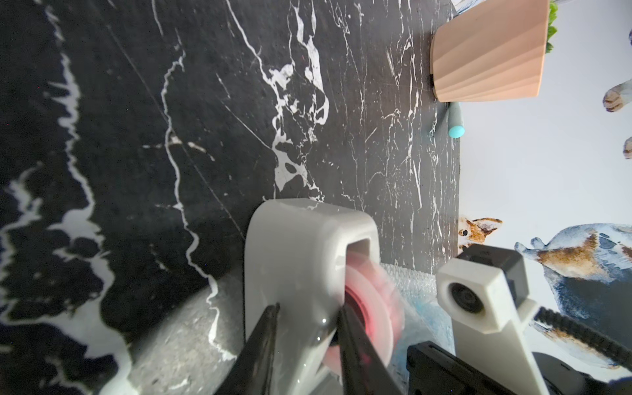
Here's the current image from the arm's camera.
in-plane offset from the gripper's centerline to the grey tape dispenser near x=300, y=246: 0.3 cm left / 2.9 cm up
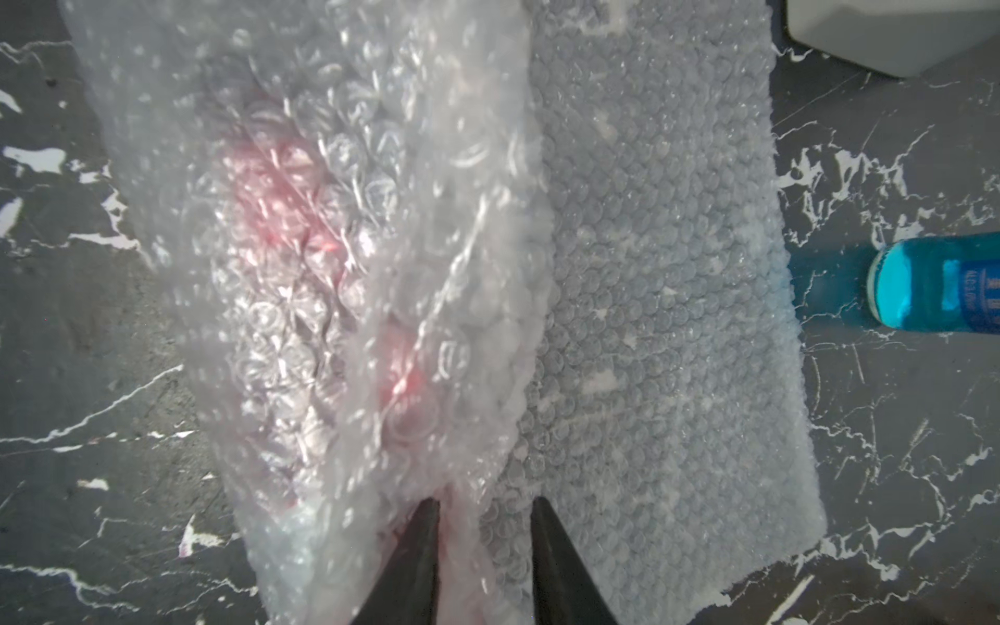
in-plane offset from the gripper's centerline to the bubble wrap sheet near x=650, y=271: 8.0 cm right / 2.9 cm up
